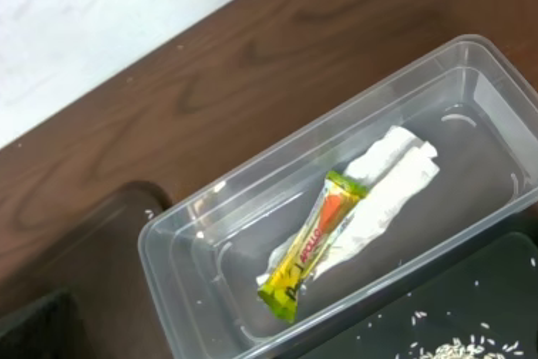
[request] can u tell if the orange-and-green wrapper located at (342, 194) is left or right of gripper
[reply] right
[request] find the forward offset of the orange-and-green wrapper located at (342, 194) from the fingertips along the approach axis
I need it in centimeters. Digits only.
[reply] 30.2
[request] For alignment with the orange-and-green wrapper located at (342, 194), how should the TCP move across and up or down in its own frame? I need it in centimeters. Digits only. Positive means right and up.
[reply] [3.2, -13.1]
